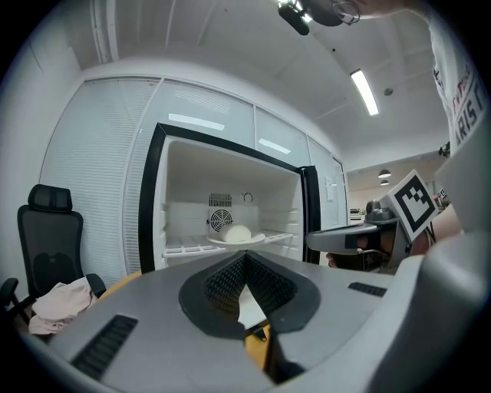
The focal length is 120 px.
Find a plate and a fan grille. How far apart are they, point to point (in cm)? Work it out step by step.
Plate: at (258, 238), depth ≈ 28.8 cm
Fan grille: at (220, 219), depth ≈ 39.1 cm
Gap in the image plane ≈ 12.2 cm
Depth gap = 39.1 - 28.8 = 10.3 cm
Distance = √(gap in the image plane² + depth gap²) = √(12.2² + 10.3²) = 16.0 cm
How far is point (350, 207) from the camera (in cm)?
286.8
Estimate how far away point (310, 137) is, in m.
1.817
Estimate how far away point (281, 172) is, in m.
0.318
